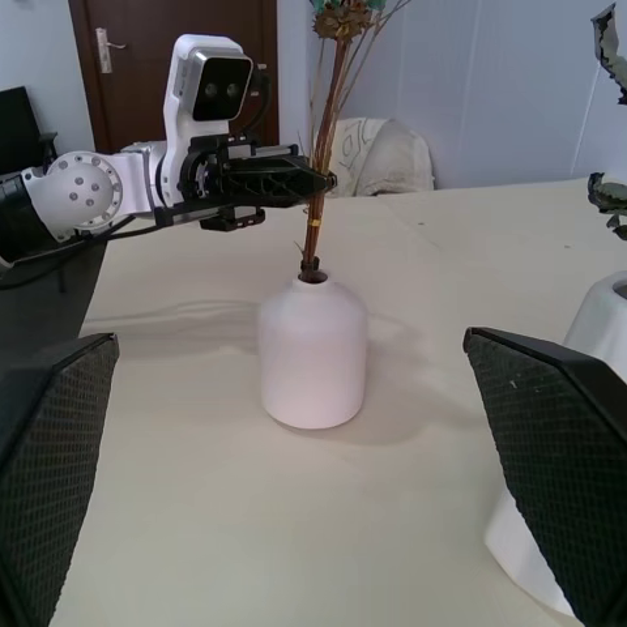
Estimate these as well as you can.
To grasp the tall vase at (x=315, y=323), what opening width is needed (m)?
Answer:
Best guess: 0.068 m.
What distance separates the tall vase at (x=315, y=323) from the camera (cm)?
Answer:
That's 30.4 cm.
